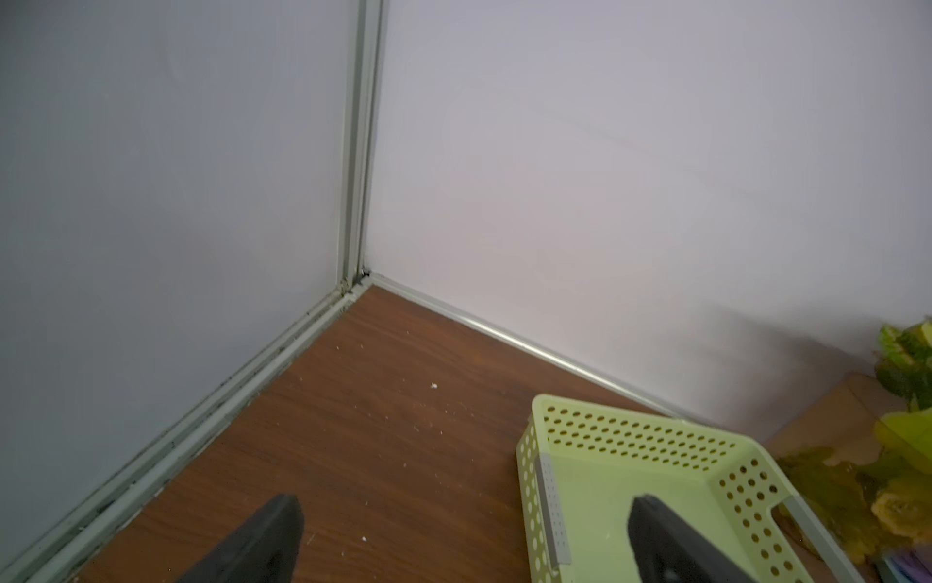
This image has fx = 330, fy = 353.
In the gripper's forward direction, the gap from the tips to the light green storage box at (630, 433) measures 226 mm.
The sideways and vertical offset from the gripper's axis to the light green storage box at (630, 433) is 196 mm right and 212 mm down.
